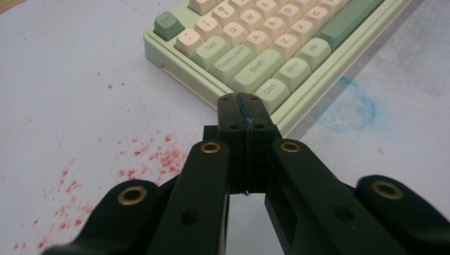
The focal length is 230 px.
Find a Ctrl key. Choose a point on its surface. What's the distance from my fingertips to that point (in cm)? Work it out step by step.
Where the fingertips would meet: at (235, 117), depth ≈ 10.8 cm
Ctrl key: at (273, 89), depth ≈ 14.5 cm
Ahead = object depth - fingertip depth = 14.5 - 10.8 = 3.7 cm
Right of the fingertips ≈ 2.5 cm
Down from the fingertips ≈ -1.9 cm
Total distance = √(ahead² + right² + down²) = √(3.7² + 2.5² + (-1.9)²) = 4.9 cm
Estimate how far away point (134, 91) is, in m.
0.198
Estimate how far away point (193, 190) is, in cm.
6.0
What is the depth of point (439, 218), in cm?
5.3
